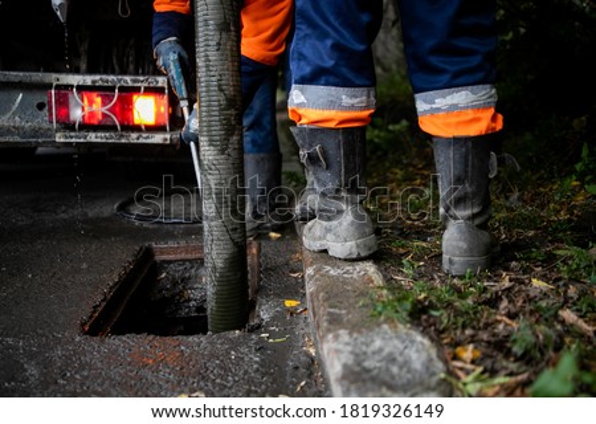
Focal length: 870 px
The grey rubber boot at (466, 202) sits 7.2 ft from the camera.
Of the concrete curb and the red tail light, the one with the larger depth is the red tail light.
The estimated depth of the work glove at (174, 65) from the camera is 8.3 ft.
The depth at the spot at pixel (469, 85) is 7.0 ft.
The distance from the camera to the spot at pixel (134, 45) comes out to 9.9 ft.
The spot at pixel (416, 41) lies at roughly 7.1 ft from the camera.
